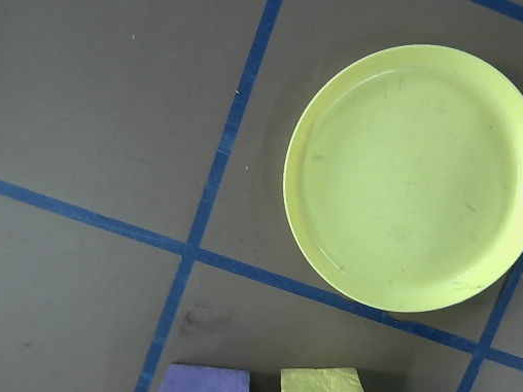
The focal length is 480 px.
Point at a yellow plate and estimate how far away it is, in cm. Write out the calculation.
Location: (415, 169)
Endpoints: (414, 45), (414, 311)
Apparent size = 311 − 45 = 266 px
Actual size ≈ 18.3 cm
Distance from the camera = focal length × actual size / apparent size = 480 × 18.3 / 266 = 33.0 cm
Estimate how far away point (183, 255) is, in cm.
35.0
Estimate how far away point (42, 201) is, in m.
0.34
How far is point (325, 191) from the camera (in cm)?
34.2
